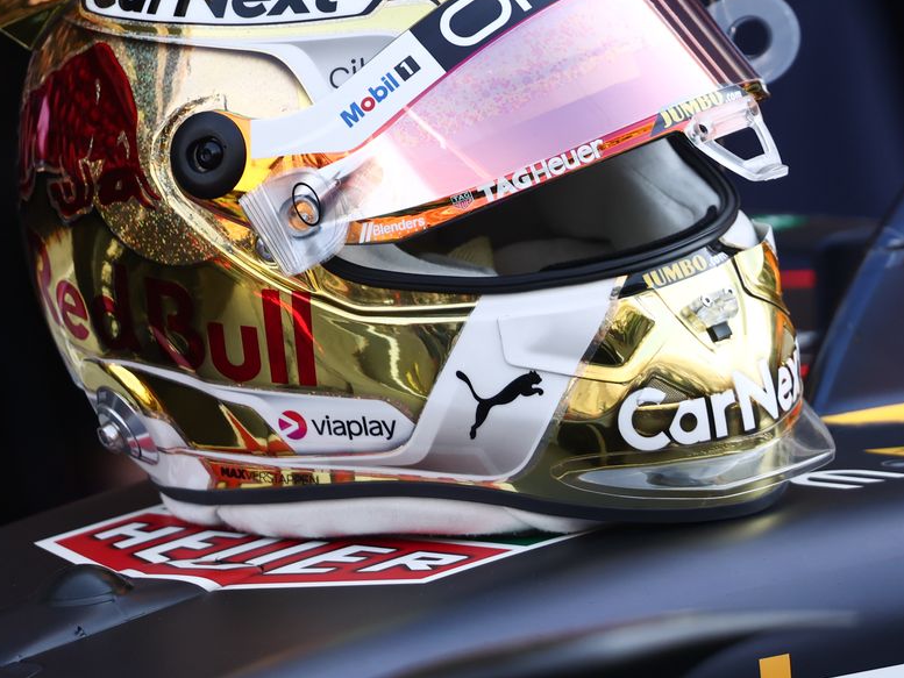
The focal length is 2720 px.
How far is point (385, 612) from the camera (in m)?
0.992
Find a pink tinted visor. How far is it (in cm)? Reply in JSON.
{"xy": [526, 118], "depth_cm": 102.6}
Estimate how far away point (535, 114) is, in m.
1.027
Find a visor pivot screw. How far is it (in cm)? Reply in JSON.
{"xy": [207, 155], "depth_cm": 104.2}
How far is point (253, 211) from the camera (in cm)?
102.9
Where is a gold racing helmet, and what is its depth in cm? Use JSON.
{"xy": [401, 200], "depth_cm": 102.3}
